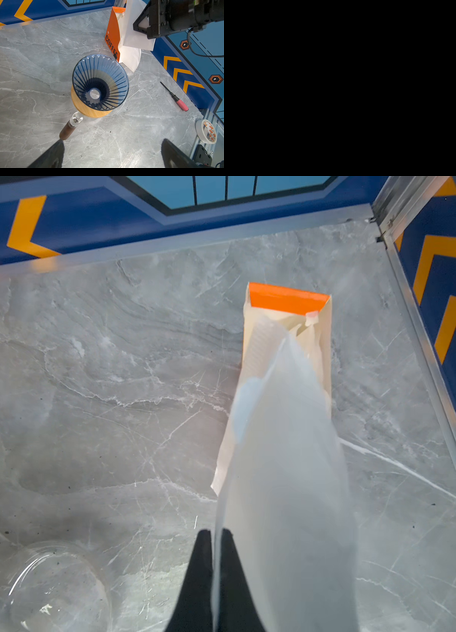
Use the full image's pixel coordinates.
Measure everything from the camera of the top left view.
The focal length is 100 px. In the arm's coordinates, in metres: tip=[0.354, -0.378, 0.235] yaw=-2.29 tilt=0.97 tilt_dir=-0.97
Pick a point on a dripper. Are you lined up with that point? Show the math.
Dripper: pixel (100, 82)
Going straight down, the gripper lands at: (85, 142)
Gap right in the picture ≈ 0.003 m
Gap up in the picture ≈ 0.112 m
Picture right, in the arm's axes = (cos(yaw), sin(yaw)) = (cos(-2.29), sin(-2.29)) = (-0.659, -0.752)
Picture up, in the arm's axes = (-sin(yaw), cos(yaw)) = (0.752, -0.659)
Move = gap right × picture right + gap up × picture up = 0.003 × (-0.659, -0.752) + 0.112 × (0.752, -0.659) = (0.082, -0.076) m
New position = tip + move = (0.354, -0.378) + (0.082, -0.076) = (0.436, -0.454) m
Distance to move = √(0.082² + (-0.076)²) = 0.112 m
Lined up (within 0.02 m)? 0.112 ≥ 0.02, so no
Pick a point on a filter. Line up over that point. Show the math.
Filter: pixel (138, 41)
Going straight down, the gripper lands at: (85, 142)
Gap right in the picture ≈ 0.093 m
Gap up in the picture ≈ 0.226 m
Picture right, in the arm's axes = (cos(yaw), sin(yaw)) = (cos(-2.29), sin(-2.29)) = (-0.659, -0.752)
Picture up, in the arm's axes = (-sin(yaw), cos(yaw)) = (0.752, -0.659)
Move = gap right × picture right + gap up × picture up = 0.093 × (-0.659, -0.752) + 0.226 × (0.752, -0.659) = (0.109, -0.219) m
New position = tip + move = (0.354, -0.378) + (0.109, -0.219) = (0.463, -0.597) m
Distance to move = √(0.109² + (-0.219)²) = 0.245 m
Already lined up (within 0.02 m)? 0.245 ≥ 0.02, so no
